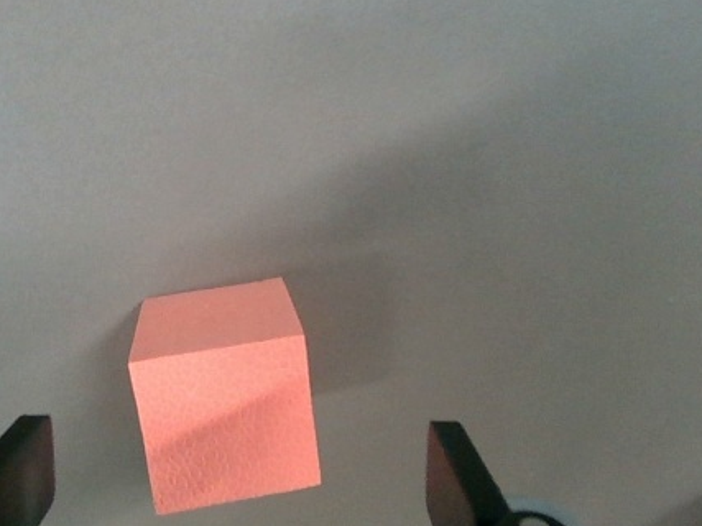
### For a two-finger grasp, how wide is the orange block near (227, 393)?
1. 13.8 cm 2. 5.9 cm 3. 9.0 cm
2

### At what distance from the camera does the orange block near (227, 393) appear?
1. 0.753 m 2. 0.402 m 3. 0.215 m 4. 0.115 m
3

